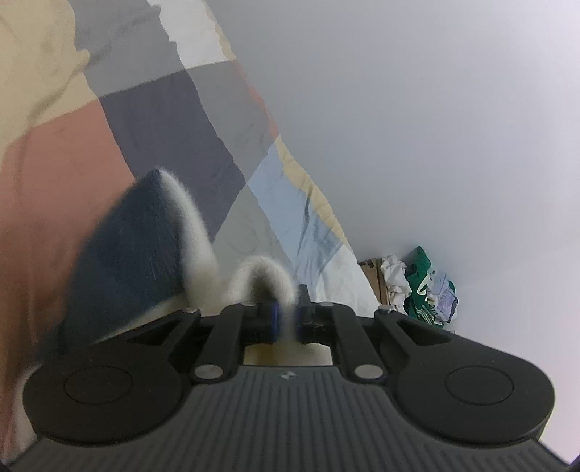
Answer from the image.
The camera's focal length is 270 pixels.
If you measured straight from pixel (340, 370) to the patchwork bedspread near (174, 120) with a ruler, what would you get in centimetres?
31.5 centimeters
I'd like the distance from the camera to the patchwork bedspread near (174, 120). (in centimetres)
28.4 centimeters
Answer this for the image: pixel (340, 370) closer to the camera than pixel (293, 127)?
Yes
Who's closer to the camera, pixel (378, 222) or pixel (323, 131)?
Pixel (323, 131)
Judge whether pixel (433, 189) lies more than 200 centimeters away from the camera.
No
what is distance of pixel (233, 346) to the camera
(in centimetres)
7.3 centimeters
